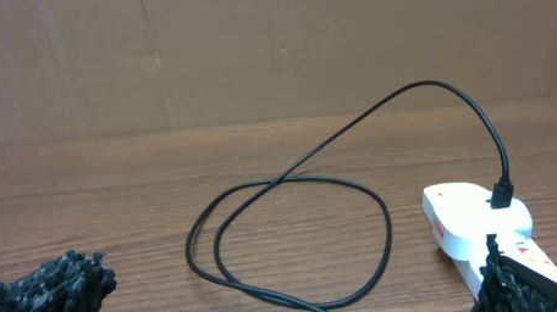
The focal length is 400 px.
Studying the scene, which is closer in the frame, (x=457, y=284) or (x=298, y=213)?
(x=457, y=284)

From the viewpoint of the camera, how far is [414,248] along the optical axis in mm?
358

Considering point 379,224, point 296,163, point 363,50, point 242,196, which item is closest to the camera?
point 379,224

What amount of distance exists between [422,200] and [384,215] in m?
0.049

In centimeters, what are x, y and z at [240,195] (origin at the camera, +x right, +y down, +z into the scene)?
(-4.3, 4.5, 45.9)

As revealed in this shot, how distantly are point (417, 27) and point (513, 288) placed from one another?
560mm

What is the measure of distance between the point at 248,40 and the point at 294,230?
315 mm

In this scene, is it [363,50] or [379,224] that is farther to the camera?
[363,50]

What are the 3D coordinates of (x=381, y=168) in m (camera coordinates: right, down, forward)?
(0.125, 0.015, 0.478)

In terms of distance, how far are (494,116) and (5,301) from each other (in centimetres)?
62.8

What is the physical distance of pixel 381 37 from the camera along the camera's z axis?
1.901 feet

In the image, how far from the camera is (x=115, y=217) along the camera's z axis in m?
0.447

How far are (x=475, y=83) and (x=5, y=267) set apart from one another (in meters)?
0.654

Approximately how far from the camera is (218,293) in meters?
0.339

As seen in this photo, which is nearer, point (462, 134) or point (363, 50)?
point (462, 134)

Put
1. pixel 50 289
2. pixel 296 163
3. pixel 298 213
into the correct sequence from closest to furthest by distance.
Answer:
pixel 50 289 < pixel 298 213 < pixel 296 163

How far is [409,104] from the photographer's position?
0.624 m

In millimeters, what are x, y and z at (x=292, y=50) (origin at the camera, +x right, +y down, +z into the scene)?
(22, -160, 590)

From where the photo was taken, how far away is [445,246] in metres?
0.312

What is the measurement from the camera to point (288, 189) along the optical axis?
0.459 m

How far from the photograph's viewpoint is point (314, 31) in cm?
57.6

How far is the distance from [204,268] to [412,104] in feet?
1.392

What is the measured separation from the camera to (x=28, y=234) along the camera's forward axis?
17.22 inches
